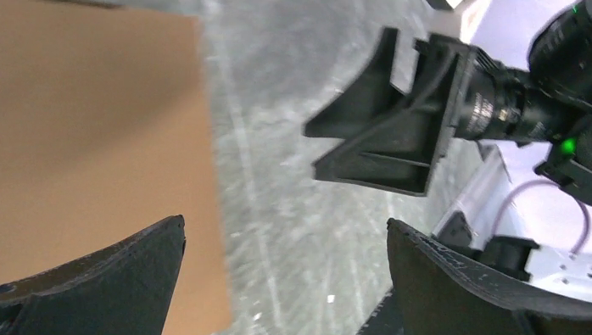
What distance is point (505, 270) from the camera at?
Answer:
I'd say 46.5 centimetres.
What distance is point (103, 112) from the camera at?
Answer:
I'd say 25.9 centimetres.
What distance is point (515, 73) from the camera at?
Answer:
I'd say 27.5 centimetres.
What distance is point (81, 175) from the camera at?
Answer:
I'd say 24.9 centimetres.
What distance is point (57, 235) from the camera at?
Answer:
I'd say 23.8 centimetres.
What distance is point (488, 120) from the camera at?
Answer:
I'd say 27.4 centimetres.
